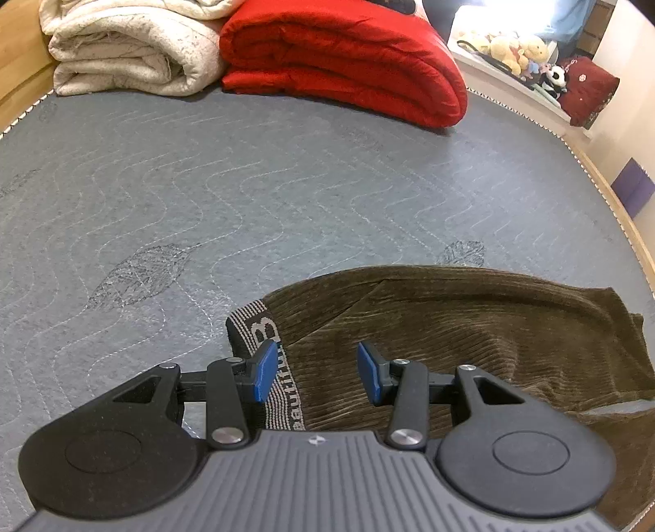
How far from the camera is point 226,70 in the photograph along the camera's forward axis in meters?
0.592

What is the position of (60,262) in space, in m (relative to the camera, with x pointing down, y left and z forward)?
(-0.020, 0.355, 0.309)

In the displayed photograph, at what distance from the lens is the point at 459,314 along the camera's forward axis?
324 mm

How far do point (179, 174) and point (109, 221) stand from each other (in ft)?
0.444

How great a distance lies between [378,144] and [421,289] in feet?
1.248

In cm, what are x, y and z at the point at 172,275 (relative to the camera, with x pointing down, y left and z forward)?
(-0.2, 17.6, 33.7)

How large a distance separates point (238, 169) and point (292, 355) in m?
0.322

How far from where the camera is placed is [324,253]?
1.299ft

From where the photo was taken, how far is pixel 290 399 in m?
0.258

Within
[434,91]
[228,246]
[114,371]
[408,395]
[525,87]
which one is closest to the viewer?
[408,395]

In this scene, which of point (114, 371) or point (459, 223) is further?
point (459, 223)

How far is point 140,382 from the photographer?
79 millimetres

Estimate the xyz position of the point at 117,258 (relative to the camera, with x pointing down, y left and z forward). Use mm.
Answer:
(-24, 259, 332)

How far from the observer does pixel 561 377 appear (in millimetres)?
288

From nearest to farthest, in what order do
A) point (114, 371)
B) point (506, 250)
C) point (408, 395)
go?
point (408, 395) < point (114, 371) < point (506, 250)

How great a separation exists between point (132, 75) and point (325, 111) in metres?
0.500

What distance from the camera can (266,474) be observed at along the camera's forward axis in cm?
5.0

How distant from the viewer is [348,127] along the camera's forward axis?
1.956 ft

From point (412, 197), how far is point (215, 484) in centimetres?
51.6

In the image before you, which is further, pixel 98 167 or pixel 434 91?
pixel 434 91

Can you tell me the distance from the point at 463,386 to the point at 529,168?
94.2cm

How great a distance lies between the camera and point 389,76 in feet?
1.835

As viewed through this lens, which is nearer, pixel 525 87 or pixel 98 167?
pixel 98 167
